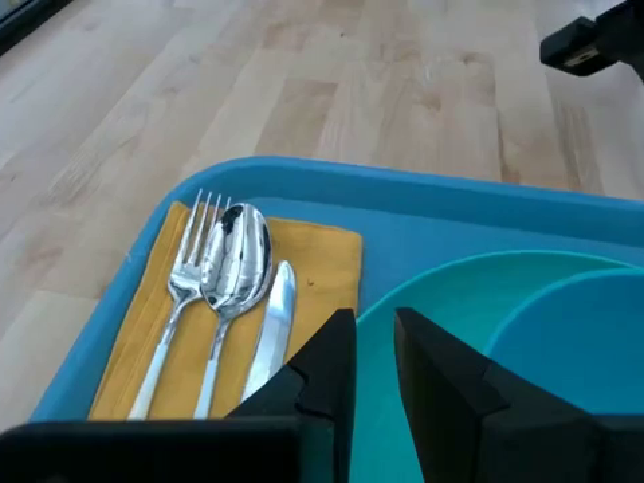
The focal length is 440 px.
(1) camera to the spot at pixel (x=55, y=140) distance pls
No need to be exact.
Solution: 36 cm
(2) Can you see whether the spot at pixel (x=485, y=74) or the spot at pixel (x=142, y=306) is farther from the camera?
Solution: the spot at pixel (x=485, y=74)
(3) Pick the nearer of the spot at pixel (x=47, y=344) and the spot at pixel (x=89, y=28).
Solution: the spot at pixel (x=47, y=344)
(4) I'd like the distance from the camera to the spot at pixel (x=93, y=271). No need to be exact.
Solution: 27 cm
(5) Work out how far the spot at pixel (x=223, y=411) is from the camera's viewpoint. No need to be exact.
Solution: 20 cm
